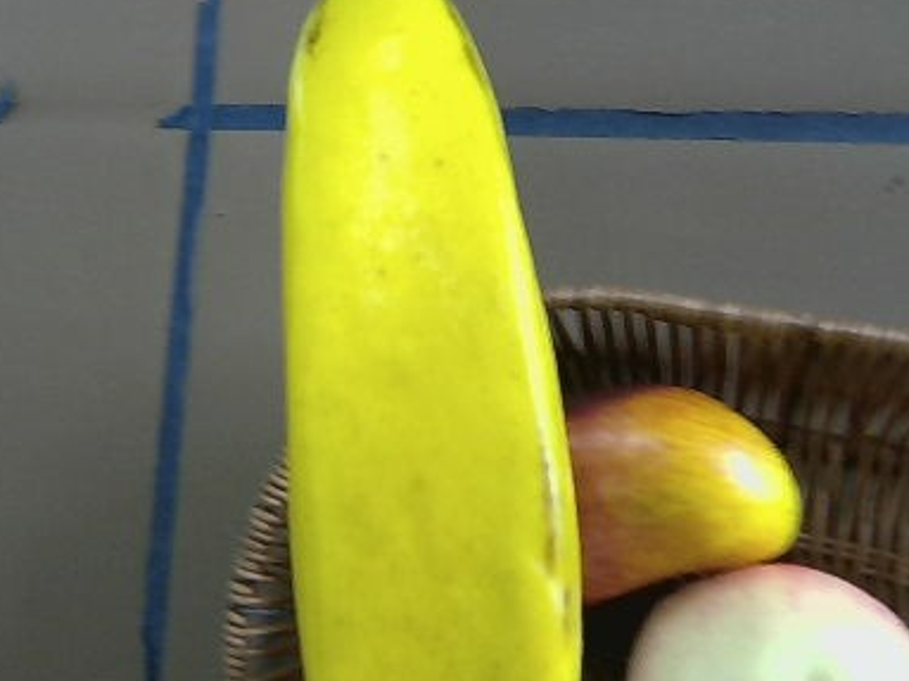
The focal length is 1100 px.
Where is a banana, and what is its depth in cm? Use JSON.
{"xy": [435, 563], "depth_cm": 15.2}
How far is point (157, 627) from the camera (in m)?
0.407
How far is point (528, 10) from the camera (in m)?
0.391
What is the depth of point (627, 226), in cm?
37.1
